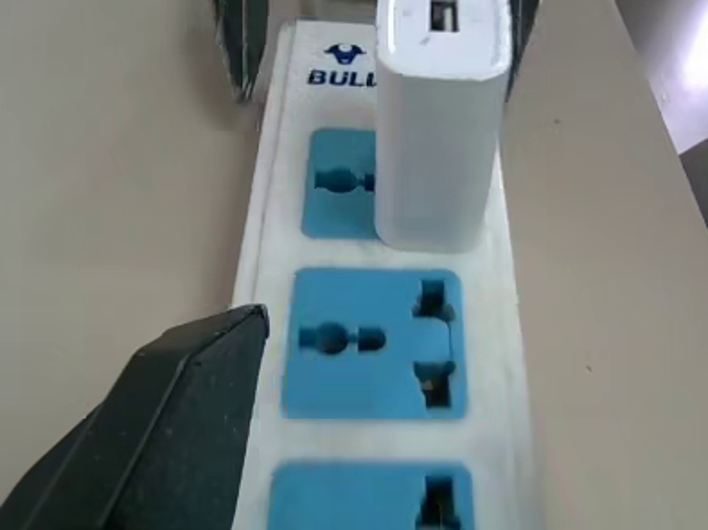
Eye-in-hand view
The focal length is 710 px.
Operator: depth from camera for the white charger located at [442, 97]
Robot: 5.0 in
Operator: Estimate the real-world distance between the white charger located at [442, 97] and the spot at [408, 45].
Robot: 0.5 in
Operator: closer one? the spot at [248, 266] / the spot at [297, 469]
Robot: The spot at [297, 469]
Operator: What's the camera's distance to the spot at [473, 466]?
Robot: 5.0 in
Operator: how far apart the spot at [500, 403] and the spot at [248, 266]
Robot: 2.5 in
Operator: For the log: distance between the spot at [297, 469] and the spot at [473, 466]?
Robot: 1.2 in
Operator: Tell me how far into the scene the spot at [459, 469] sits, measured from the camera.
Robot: 5.0 in
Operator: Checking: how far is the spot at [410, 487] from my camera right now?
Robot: 4.9 in
